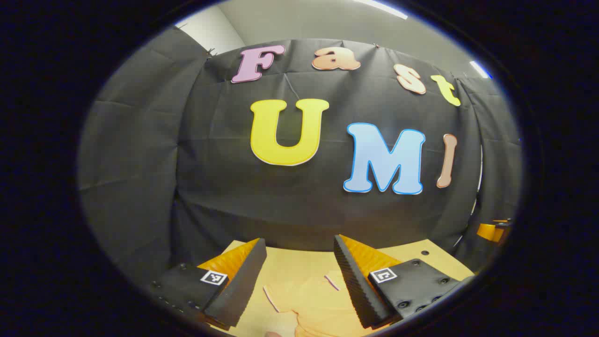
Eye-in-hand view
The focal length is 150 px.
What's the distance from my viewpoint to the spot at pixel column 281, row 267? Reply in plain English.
52.4 cm from the camera.

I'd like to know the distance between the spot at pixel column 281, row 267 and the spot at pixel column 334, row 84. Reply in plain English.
It's about 108.7 cm.

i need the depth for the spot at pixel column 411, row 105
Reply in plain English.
63.5 cm.

